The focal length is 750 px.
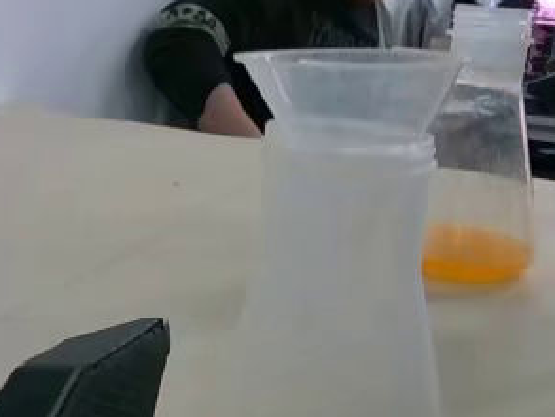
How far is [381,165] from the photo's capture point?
17.3cm

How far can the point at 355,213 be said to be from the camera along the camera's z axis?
17.8cm

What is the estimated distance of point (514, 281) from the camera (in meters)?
0.463

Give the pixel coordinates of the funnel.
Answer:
[349, 84]

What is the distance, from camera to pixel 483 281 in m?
0.451

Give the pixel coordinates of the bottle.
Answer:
(332, 397)

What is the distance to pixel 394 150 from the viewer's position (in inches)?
6.84

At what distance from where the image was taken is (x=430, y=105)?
179mm

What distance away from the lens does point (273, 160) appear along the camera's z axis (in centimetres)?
18.0
